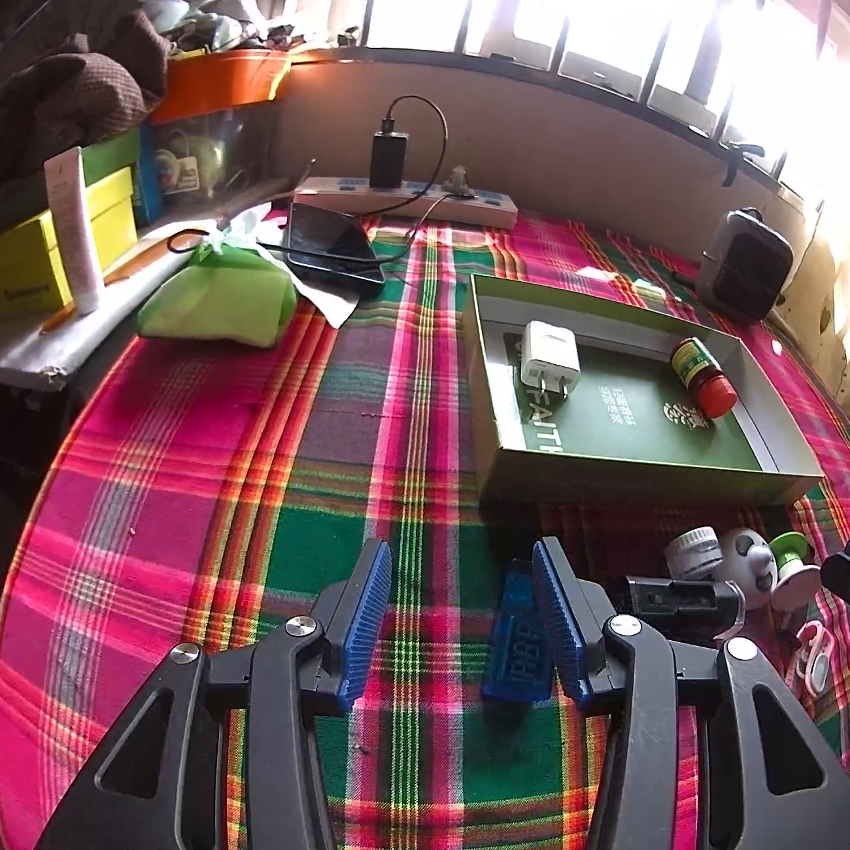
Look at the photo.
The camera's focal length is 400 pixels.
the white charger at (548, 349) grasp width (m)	0.035
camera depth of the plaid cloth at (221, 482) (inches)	6.2
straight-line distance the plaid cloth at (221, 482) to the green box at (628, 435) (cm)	21.6
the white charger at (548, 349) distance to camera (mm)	225
